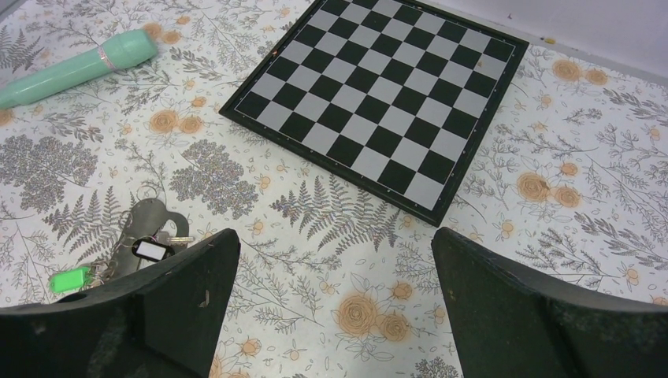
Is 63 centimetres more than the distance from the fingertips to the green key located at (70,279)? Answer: Yes
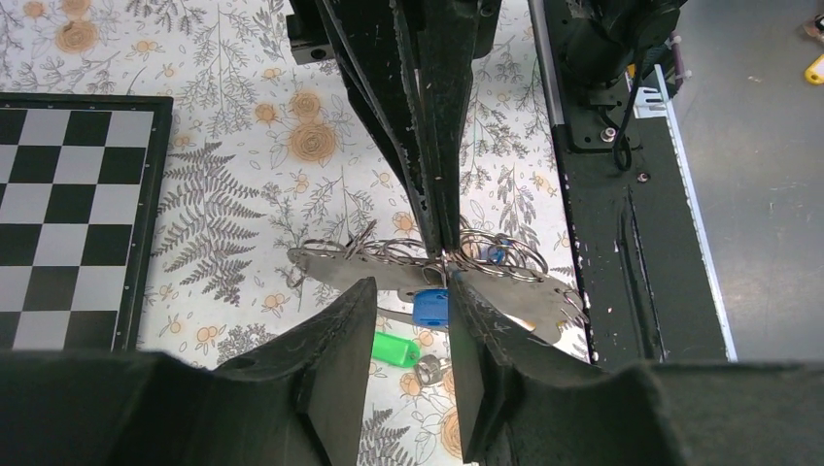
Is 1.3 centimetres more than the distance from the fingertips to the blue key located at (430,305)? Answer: No
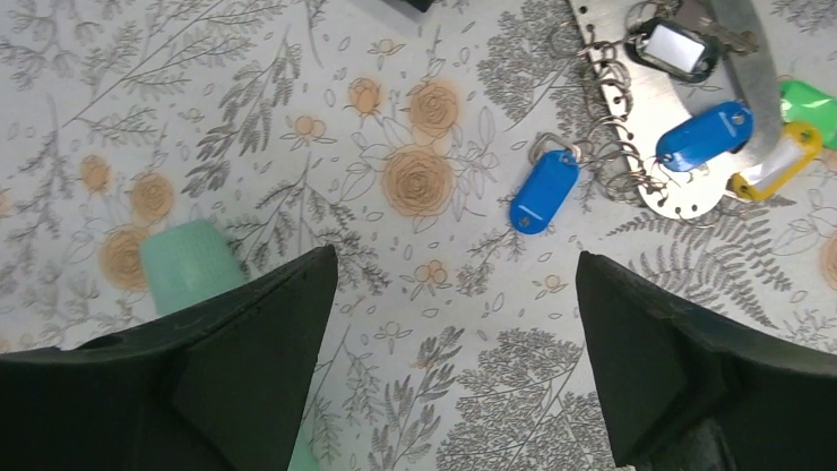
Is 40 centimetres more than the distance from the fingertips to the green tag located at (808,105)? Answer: Yes
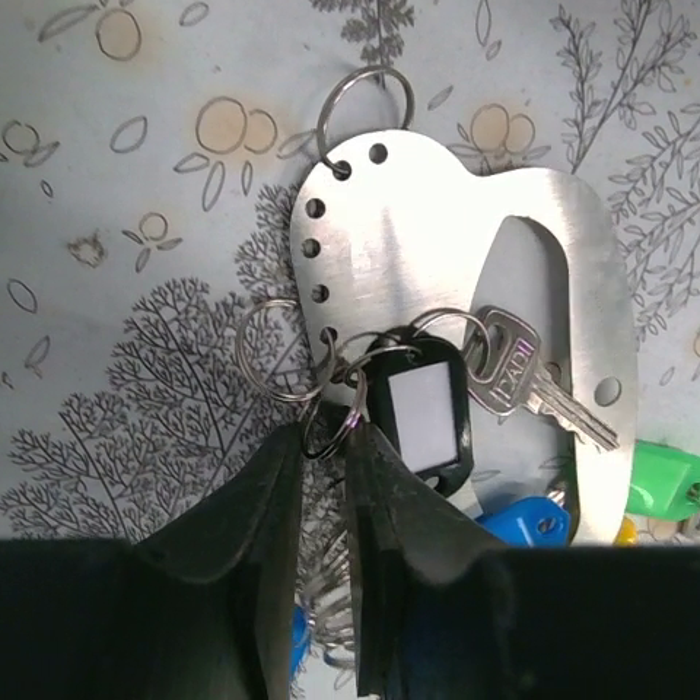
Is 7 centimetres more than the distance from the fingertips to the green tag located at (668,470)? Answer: No
